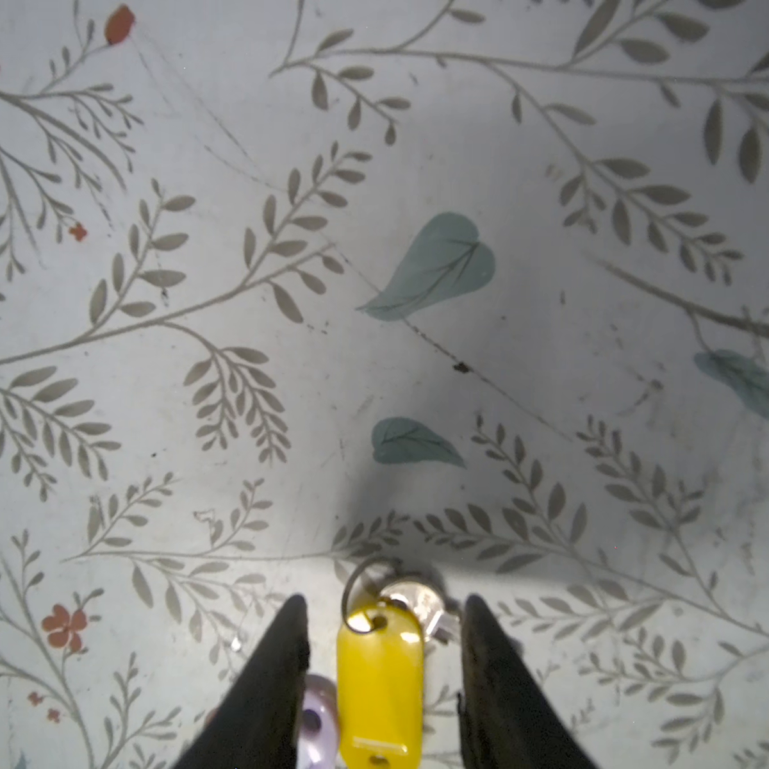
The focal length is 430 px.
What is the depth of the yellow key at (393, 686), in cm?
11.1
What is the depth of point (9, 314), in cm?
10.8
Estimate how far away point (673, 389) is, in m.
0.101
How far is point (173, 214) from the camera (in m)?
0.103
